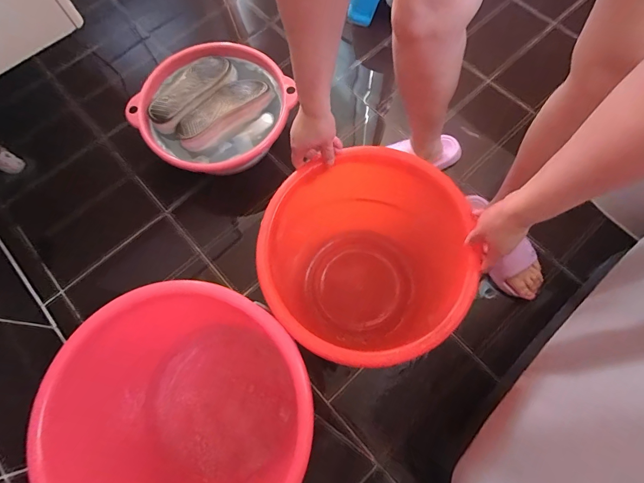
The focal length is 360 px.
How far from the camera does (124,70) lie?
1.26 meters

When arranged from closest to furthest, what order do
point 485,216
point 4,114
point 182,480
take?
1. point 485,216
2. point 182,480
3. point 4,114

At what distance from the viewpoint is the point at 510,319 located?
32.19 inches

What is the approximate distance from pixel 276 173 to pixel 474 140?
1280mm

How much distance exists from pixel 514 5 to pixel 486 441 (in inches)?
51.67

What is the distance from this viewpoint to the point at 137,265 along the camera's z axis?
47.12 inches

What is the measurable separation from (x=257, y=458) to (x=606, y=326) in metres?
0.59

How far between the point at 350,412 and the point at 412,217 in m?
0.47

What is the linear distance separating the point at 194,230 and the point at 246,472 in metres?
0.57

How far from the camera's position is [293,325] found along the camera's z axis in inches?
21.08

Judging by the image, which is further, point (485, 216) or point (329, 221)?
point (329, 221)

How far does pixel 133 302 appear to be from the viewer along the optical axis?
1.767ft

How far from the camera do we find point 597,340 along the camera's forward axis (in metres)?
0.48

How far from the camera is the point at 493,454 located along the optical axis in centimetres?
49.2

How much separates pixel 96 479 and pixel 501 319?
0.82 metres

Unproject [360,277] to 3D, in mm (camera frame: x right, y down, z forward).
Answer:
(92, 84, 842)

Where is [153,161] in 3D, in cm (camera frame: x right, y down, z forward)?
(-47.8, -22.9, 101.8)

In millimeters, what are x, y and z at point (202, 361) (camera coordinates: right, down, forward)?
(-247, 249, 743)

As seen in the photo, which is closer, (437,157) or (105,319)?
(105,319)

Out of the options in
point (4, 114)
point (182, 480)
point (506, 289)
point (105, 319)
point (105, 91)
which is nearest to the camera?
point (105, 319)

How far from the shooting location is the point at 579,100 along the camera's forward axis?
0.50 metres

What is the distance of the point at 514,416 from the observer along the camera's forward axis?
0.51 meters

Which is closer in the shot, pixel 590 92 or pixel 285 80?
pixel 590 92
